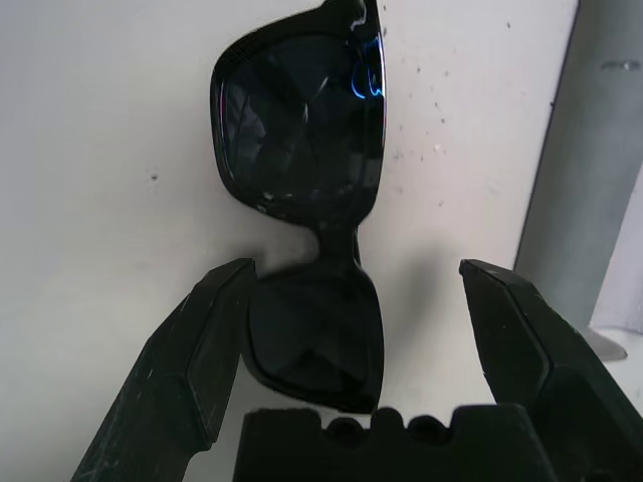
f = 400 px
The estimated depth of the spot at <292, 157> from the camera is 12.8 centimetres.
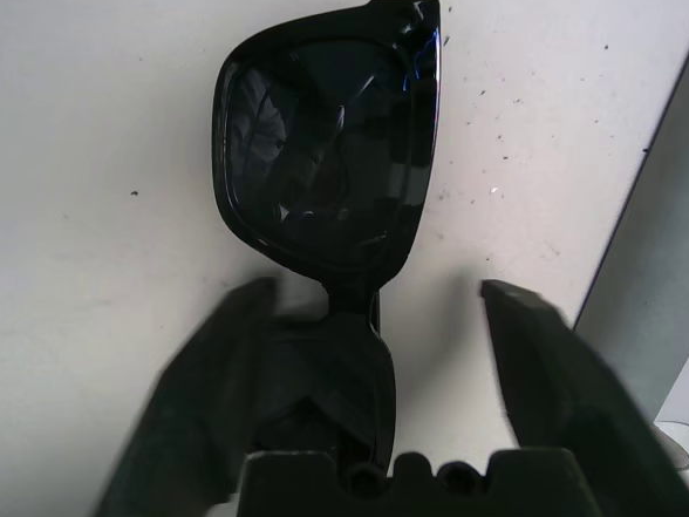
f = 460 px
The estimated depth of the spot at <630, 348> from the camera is 14.6 centimetres.
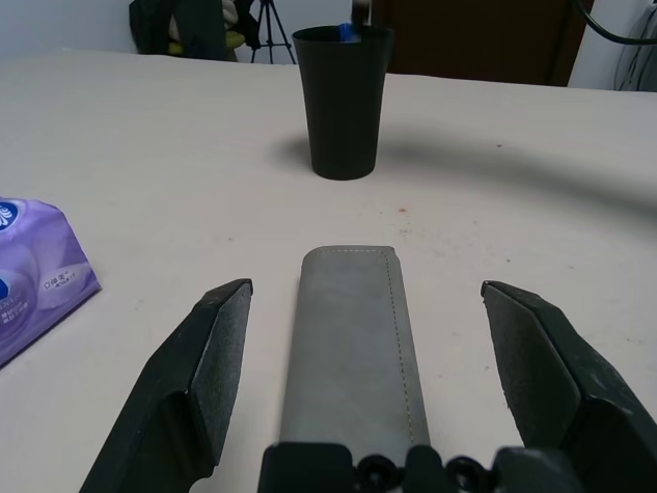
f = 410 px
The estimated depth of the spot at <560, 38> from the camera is 181.8 centimetres.
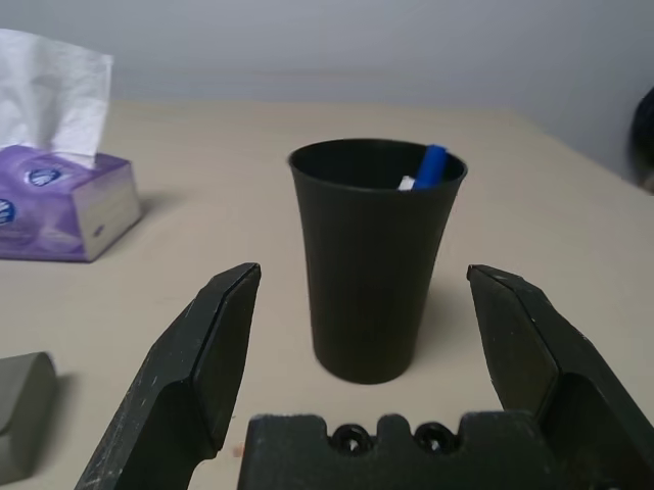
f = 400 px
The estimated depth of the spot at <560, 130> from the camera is 138.7 centimetres.
